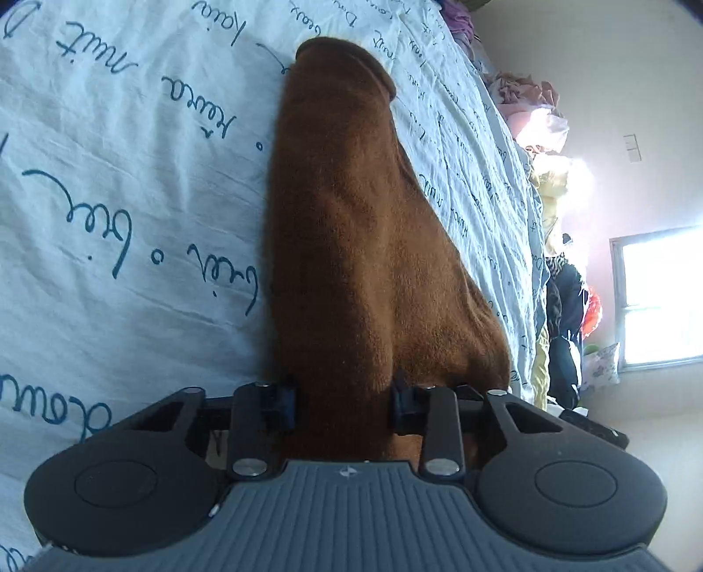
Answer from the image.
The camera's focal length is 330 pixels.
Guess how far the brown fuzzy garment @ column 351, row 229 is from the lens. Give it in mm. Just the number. 131
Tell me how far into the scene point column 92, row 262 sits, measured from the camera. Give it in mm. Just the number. 85
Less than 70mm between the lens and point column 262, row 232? no
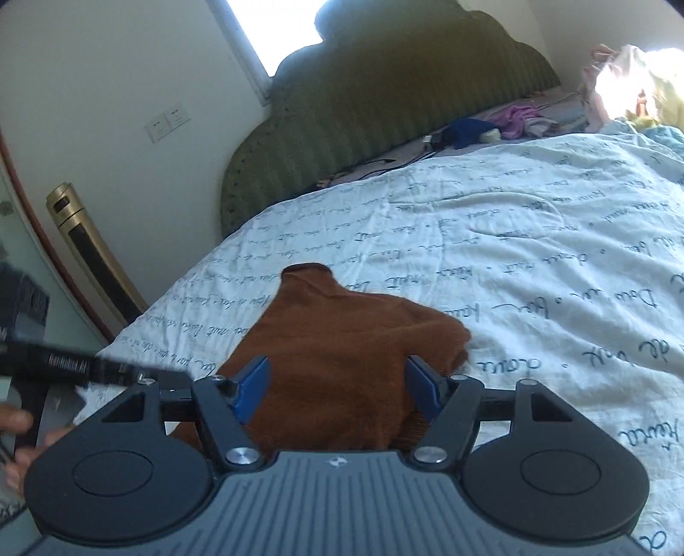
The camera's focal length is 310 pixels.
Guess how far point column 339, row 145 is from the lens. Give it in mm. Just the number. 1200
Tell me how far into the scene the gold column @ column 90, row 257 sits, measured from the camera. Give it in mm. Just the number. 885
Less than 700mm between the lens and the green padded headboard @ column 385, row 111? no
